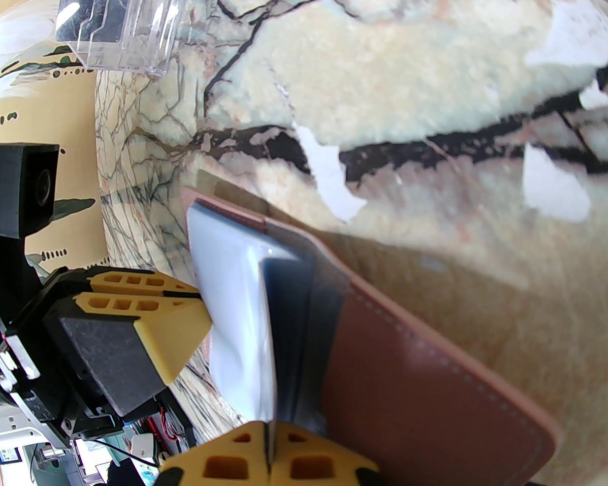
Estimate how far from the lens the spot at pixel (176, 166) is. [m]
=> 0.166
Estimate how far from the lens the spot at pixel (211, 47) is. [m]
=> 0.115
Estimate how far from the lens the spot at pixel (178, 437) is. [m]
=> 0.302
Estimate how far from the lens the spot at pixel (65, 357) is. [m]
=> 0.113
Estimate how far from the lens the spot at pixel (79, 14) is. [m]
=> 0.130
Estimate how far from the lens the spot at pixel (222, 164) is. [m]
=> 0.126
